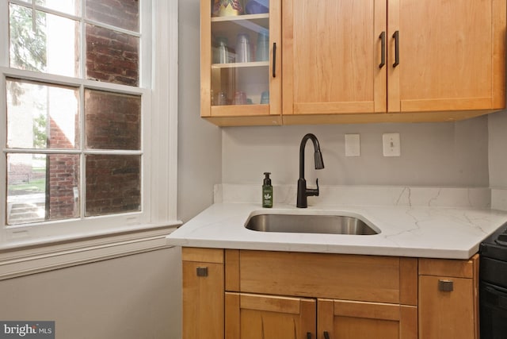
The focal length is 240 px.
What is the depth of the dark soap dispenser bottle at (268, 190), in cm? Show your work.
Edges: (267, 172), (267, 207)
Real size ≈ 19.3 cm
Apparent size = 207 - 172 = 35 px
Distance from the camera = focal length × real size / apparent size = 240 × 19.3 / 35 = 132.3 cm
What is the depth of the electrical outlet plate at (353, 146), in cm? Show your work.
Edges: (352, 133), (352, 156)
Real size ≈ 13.5 cm
Apparent size = 156 - 133 = 23 px
Distance from the camera = focal length × real size / apparent size = 240 × 13.5 / 23 = 140.9 cm
